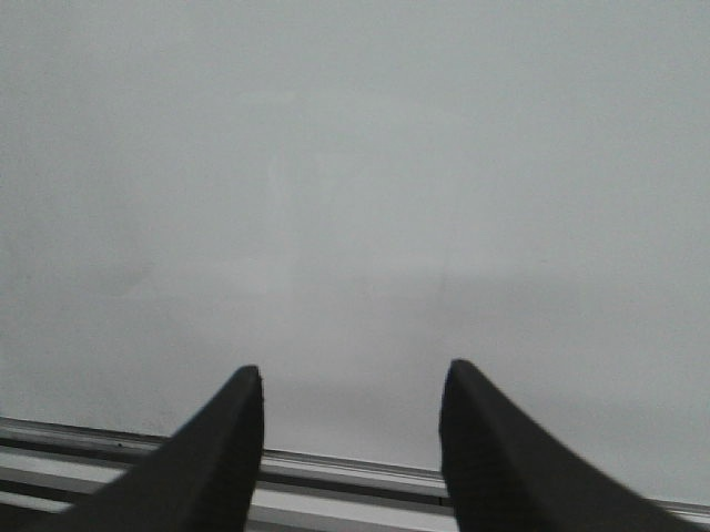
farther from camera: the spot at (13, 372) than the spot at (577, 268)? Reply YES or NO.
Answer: YES
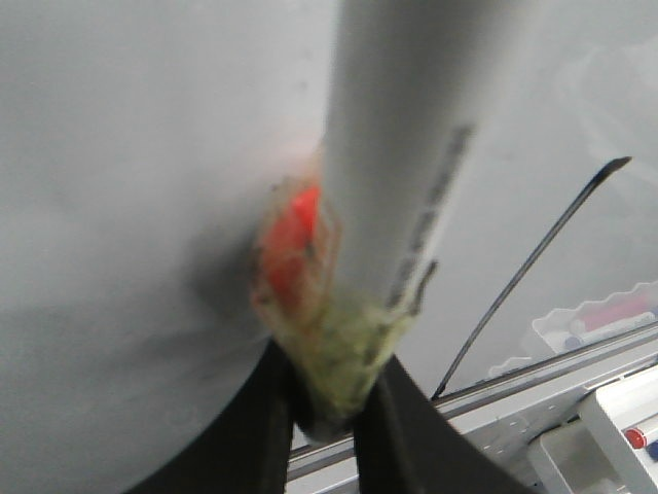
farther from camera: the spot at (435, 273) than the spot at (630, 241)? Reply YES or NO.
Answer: NO
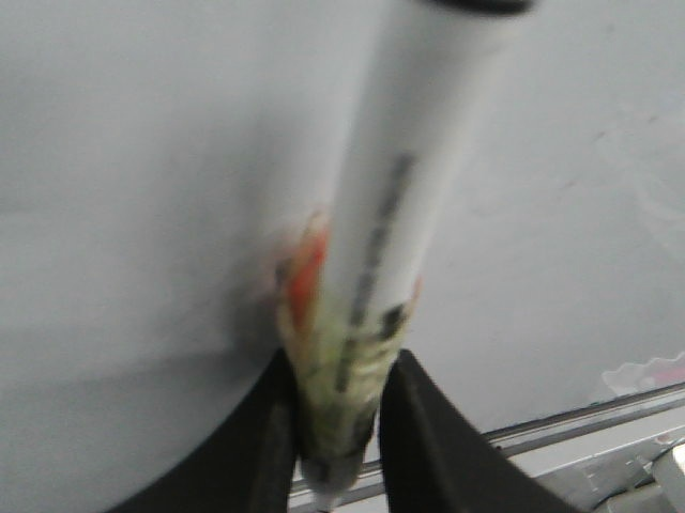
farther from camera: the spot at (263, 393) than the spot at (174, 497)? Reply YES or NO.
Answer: YES
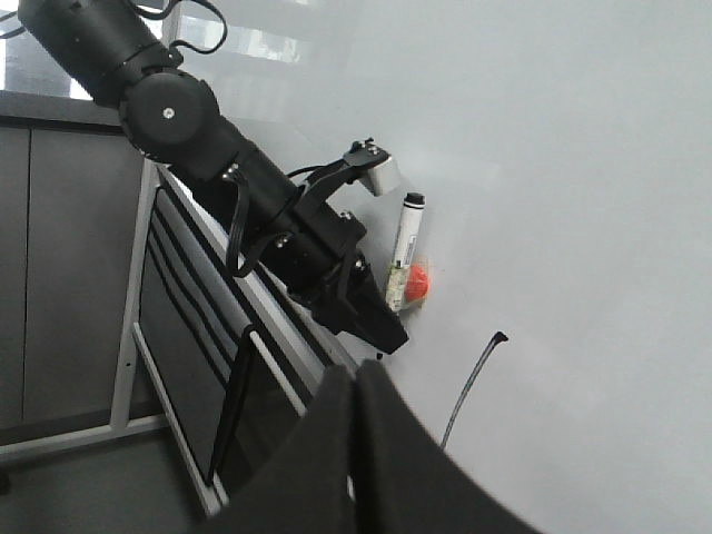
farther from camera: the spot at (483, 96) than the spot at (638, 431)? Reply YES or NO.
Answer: YES
